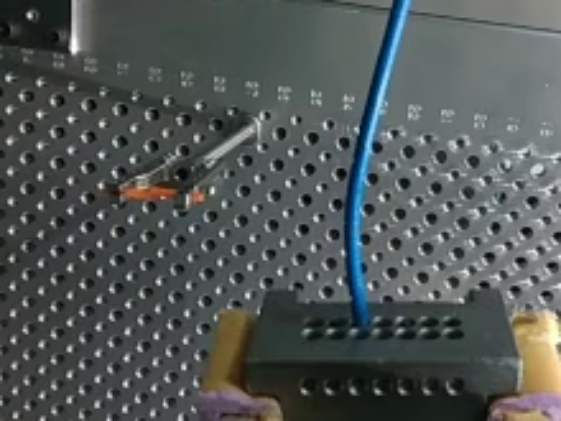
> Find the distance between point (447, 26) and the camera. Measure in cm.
43.7 cm
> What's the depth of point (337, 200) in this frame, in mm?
487 mm
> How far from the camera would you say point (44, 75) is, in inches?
19.6 in
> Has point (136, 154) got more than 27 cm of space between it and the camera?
yep
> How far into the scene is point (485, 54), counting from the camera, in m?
0.437 m
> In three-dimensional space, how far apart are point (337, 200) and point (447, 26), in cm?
12.6 cm
